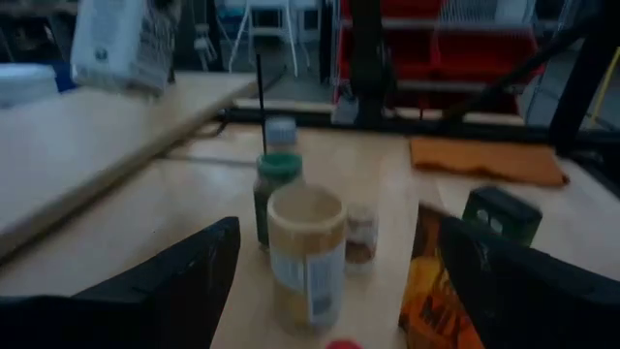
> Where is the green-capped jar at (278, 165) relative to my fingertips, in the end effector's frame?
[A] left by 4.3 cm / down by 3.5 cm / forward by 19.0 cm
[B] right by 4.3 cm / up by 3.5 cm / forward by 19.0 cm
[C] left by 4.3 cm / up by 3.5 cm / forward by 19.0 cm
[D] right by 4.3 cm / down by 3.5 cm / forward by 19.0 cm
[A]
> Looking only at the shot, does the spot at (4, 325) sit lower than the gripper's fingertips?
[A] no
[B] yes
[B]
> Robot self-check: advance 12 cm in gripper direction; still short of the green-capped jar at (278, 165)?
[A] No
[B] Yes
[B]
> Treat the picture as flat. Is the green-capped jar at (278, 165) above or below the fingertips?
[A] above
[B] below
[A]
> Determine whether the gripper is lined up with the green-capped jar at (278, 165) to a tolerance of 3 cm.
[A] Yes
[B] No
[B]
